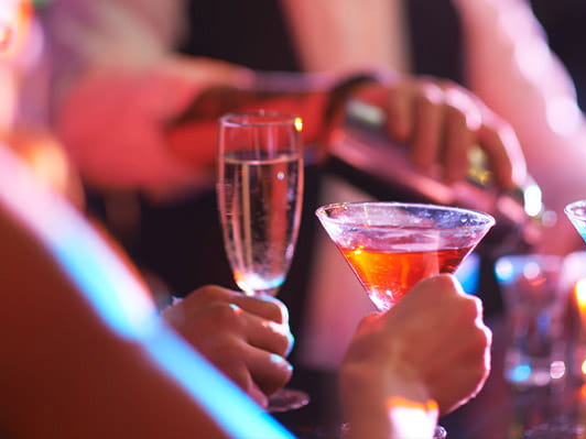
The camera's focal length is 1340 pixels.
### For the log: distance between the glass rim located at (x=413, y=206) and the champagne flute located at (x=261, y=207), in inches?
4.2

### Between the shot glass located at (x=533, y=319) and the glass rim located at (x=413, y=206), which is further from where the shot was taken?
shot glass

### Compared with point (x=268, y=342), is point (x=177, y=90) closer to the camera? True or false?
False.

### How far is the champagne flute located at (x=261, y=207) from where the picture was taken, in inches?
33.6

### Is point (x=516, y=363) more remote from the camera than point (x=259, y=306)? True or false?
True.

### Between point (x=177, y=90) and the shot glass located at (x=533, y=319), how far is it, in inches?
21.5

